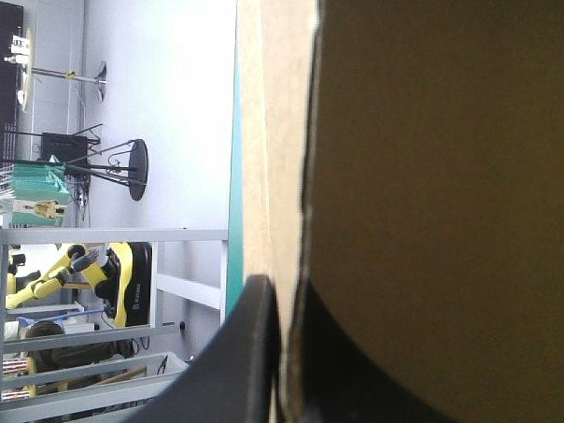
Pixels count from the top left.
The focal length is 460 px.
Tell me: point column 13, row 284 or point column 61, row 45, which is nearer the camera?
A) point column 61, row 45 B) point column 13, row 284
B
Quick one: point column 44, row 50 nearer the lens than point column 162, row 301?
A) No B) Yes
A
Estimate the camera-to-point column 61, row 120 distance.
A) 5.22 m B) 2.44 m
A
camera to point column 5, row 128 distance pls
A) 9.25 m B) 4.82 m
B
